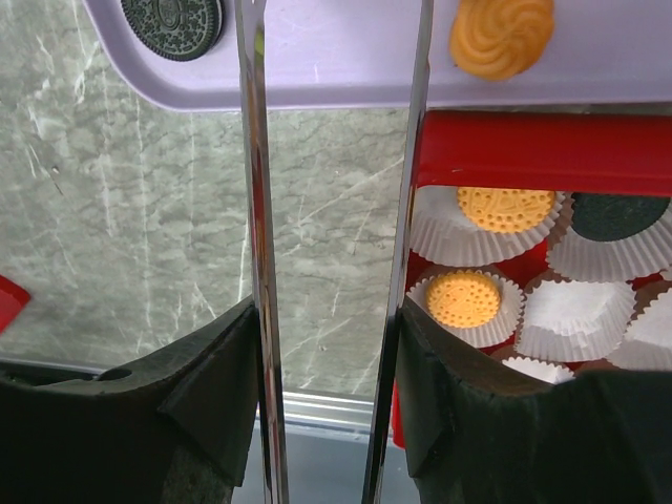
Prompt: Please say which is farther from the gripper's fingertips: the orange swirl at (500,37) or the orange cookie at (463,298).
Response: orange cookie

Prompt: which way from the jaws is the black cookie at (181,30) in the image, right or left?
Response: left

Prompt: The black cookie at (181,30) stays where it is. Does the orange cookie at (463,298) need to move up or down in the image to get there?
Response: up

